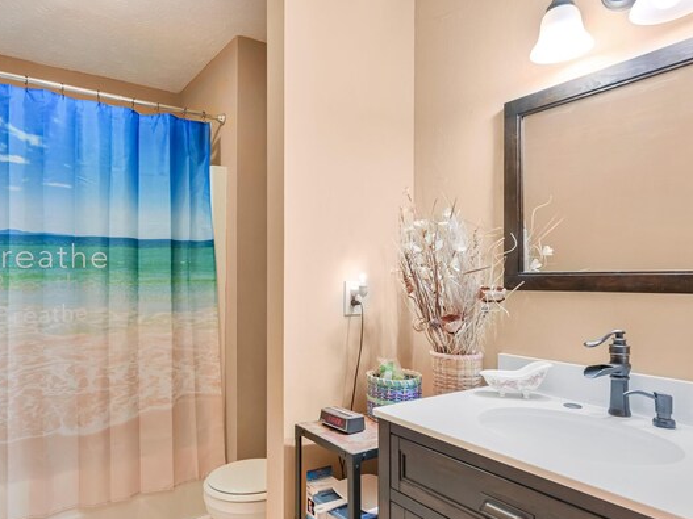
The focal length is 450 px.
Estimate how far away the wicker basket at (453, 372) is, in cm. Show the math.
Edges: (431, 369), (482, 369)
Real span ≈ 16.1 cm
Apparent span = 482 - 431 = 51 px
Depth = focal length · real span / apparent span = 450 · 16.1 / 51 = 142.1 cm
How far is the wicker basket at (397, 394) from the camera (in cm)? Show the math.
Edges: (366, 392), (422, 392)
Real span ≈ 18.7 cm
Apparent span = 422 - 366 = 56 px
Depth = focal length · real span / apparent span = 450 · 18.7 / 56 = 150.3 cm
